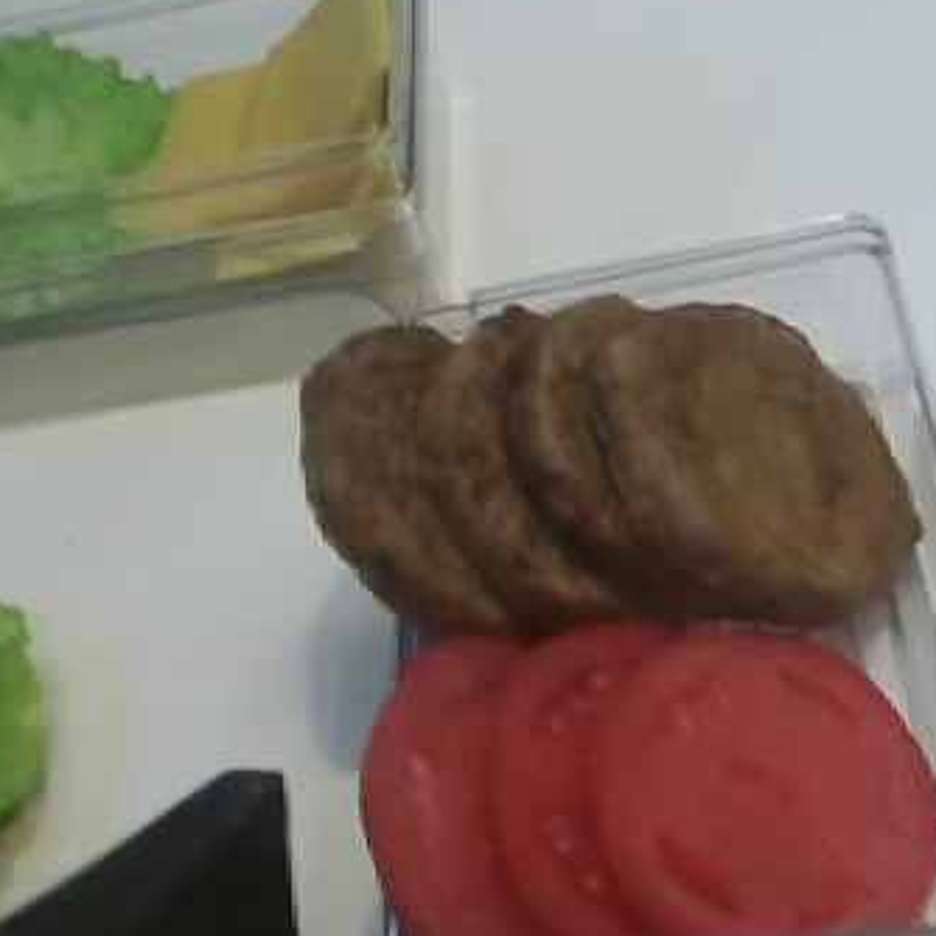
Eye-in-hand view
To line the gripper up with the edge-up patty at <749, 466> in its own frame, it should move 2.6 cm right and 2.4 cm down.
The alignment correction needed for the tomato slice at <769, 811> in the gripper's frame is 2.8 cm right and 8.6 cm down.
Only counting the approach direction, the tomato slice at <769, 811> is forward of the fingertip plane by 15.6 cm.
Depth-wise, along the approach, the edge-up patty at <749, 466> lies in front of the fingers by 21.2 cm.
